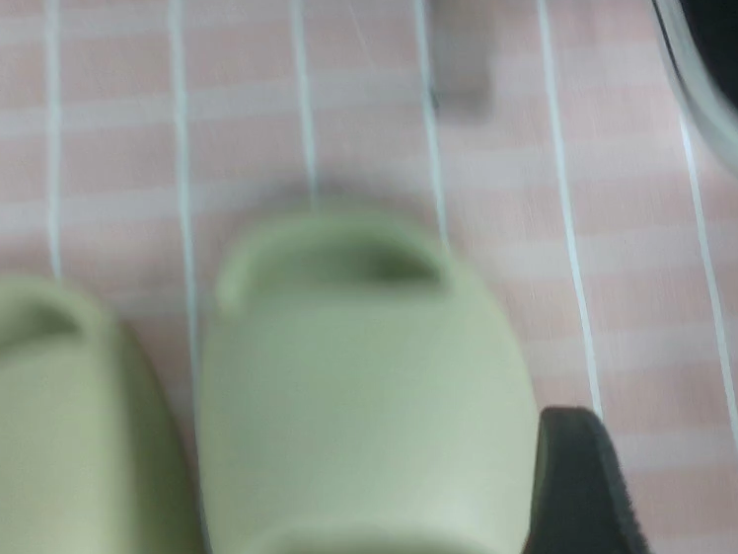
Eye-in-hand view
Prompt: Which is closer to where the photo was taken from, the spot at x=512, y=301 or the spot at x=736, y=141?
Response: spot at x=736, y=141

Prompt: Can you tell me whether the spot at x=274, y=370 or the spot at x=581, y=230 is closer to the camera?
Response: spot at x=274, y=370

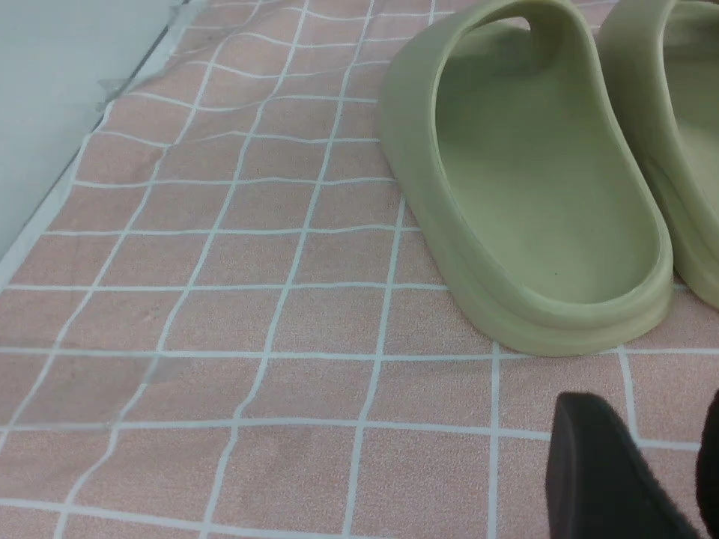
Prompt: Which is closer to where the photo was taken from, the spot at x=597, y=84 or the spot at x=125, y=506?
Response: spot at x=125, y=506

